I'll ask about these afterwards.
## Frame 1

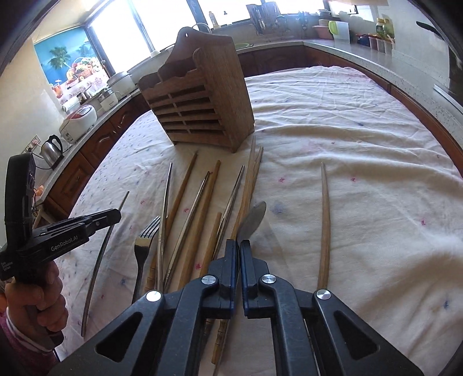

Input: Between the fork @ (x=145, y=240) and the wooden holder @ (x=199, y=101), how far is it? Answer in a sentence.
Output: It's about 16.5 centimeters.
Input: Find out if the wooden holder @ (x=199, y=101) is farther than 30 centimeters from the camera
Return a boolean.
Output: false
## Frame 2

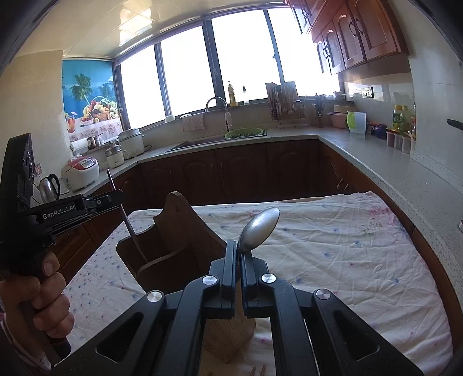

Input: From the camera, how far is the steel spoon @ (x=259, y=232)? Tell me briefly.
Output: Depth: 11.0 centimeters.
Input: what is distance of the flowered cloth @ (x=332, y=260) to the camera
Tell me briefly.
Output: 25.7 centimeters or so.
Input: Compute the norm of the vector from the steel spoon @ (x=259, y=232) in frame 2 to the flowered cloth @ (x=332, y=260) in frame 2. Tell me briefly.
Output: Around 22.8 centimeters.
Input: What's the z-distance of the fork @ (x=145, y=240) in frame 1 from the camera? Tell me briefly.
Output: Looks like 16.4 centimeters.
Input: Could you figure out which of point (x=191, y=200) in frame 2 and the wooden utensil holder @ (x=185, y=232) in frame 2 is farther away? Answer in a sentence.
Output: Point (x=191, y=200) in frame 2 lies farther out.
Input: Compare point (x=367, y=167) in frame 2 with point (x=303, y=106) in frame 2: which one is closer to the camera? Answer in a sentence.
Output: It looks like point (x=367, y=167) in frame 2 is nearer.
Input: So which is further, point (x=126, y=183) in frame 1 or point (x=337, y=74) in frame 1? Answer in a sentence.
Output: Point (x=337, y=74) in frame 1, it's more distant.
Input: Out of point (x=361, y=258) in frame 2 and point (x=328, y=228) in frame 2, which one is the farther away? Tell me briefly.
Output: Point (x=328, y=228) in frame 2.
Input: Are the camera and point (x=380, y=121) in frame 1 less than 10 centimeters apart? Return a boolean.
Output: false
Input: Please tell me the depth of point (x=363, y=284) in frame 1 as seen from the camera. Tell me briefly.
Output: Maybe 9.3 centimeters.
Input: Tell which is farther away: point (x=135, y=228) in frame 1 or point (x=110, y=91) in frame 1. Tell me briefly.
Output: Looks like point (x=110, y=91) in frame 1.
